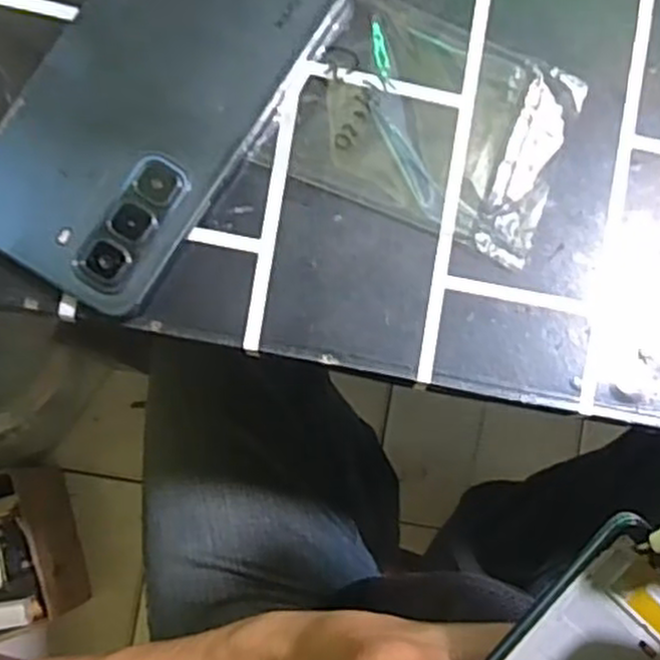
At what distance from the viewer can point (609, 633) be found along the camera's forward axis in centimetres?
17.7

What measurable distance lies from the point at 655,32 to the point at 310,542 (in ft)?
1.252

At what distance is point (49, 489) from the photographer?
1021mm

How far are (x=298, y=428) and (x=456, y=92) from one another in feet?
1.068

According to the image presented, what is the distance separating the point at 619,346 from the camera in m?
0.307

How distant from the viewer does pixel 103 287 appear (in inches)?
11.80

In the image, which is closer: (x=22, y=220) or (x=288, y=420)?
(x=22, y=220)

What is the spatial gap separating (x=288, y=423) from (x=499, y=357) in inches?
11.42

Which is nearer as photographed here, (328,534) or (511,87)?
(511,87)

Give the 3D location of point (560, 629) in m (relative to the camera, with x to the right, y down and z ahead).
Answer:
(0.059, 0.077, 0.175)

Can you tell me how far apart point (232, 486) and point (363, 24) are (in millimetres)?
326

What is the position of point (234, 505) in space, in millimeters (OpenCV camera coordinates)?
(-67, 126, 529)

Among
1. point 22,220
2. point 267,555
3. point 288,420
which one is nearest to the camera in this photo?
point 22,220

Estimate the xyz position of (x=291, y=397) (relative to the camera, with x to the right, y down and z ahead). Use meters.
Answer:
(-0.028, 0.055, 0.586)

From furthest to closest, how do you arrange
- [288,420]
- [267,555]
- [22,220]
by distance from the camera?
[288,420] > [267,555] > [22,220]

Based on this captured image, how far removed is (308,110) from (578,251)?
0.125 meters

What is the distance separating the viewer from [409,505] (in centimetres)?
107.3

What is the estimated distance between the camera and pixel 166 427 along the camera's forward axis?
1.856 ft

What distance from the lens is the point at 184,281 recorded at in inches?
12.22

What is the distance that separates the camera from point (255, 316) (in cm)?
31.0

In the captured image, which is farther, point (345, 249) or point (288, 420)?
point (288, 420)

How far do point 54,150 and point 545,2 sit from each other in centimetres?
20.7

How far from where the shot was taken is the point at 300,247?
0.314 m
